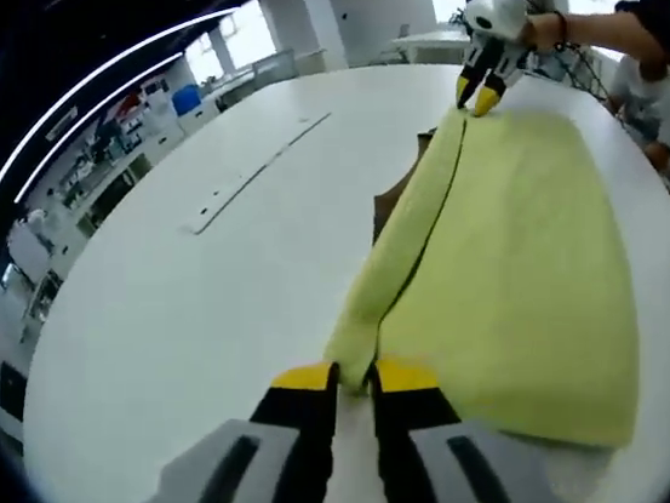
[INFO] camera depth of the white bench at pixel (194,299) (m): 0.201
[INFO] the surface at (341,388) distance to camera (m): 0.124
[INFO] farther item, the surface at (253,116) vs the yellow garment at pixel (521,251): surface at (253,116)
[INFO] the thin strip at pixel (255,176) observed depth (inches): 12.5
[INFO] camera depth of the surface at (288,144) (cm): 35.4
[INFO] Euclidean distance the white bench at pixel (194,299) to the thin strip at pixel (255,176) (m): 0.184
